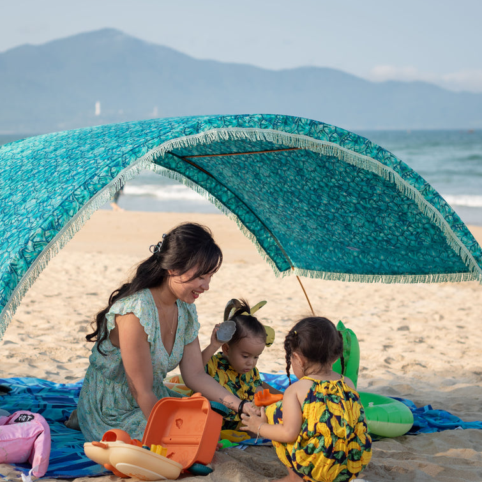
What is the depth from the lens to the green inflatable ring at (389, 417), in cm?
411.3
